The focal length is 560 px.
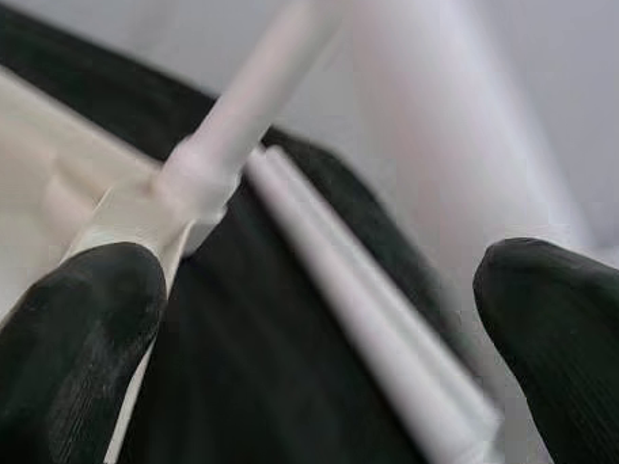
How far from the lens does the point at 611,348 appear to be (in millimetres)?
70

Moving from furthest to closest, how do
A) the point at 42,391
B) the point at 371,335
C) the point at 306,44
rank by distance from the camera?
the point at 371,335 → the point at 306,44 → the point at 42,391

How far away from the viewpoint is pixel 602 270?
80mm

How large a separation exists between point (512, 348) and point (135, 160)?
0.814 feet

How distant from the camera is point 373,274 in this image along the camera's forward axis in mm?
425

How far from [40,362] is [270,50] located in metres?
0.24

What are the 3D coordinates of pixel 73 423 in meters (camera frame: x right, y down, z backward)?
(-0.028, 0.023, -0.064)

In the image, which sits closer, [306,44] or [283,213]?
[306,44]

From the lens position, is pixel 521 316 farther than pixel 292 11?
No

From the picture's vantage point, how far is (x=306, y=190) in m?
0.46

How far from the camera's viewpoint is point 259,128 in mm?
294

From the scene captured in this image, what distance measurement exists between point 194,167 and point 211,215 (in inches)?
1.16

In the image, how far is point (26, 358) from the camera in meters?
0.06

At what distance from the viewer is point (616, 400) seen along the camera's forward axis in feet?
0.23

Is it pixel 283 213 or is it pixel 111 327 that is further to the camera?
pixel 283 213

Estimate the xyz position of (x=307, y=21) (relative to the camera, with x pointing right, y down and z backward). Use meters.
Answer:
(-0.001, -0.102, -0.262)

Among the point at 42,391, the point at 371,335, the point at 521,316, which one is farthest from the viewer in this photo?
the point at 371,335

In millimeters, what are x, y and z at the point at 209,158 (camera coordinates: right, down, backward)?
(-54, -40, -295)

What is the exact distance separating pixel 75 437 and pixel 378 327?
1.150 feet

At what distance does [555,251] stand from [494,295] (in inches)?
0.47

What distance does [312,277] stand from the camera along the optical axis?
1.406 feet

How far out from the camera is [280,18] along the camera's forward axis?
0.28 metres
